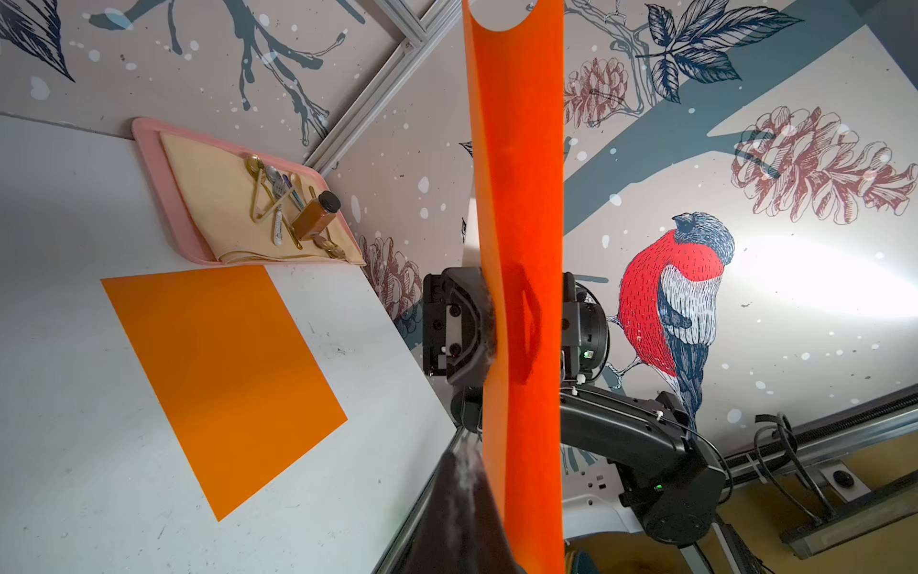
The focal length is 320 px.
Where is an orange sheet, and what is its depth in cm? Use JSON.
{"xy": [244, 393], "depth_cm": 43.3}
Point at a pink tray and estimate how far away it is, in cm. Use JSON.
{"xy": [192, 246], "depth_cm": 48.0}
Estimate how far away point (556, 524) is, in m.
0.099
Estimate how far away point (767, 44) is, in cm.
51.4
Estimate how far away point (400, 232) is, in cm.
80.3
